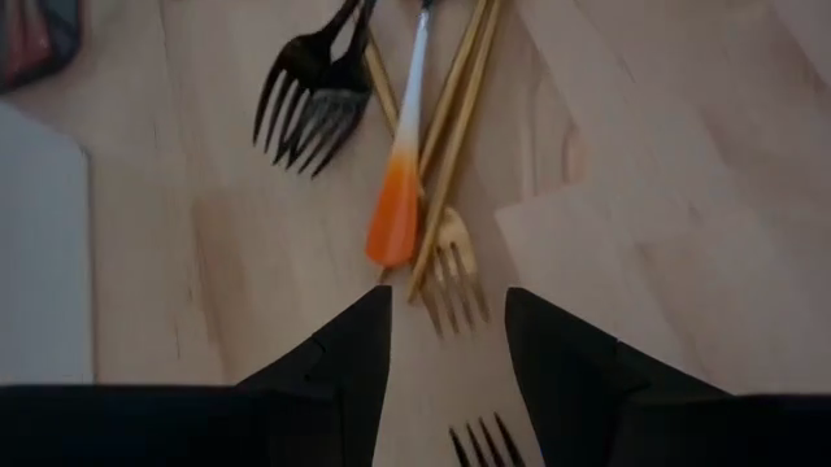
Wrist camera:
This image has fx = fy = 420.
An arrow drawn on the photo from the black fork at <304, 59> to the gold fork at <460, 280> points which way horizontally, right or left? right
In a horizontally flipped copy of this photo, is the gold fork at <460, 280> to the right or left of the black fork at <304, 59>? left
